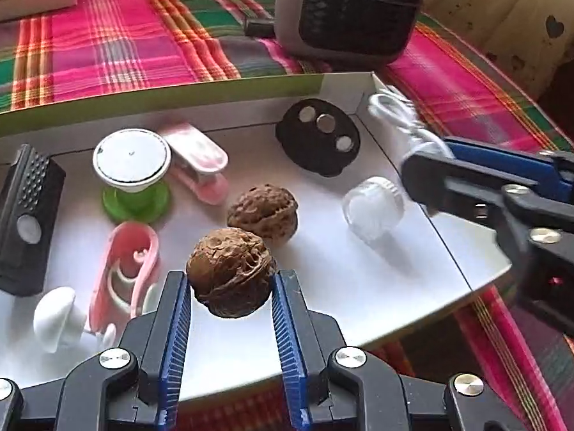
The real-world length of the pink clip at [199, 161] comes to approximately 0.044 m.
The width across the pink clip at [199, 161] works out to 0.026 m.
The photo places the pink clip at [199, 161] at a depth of 0.178 m.
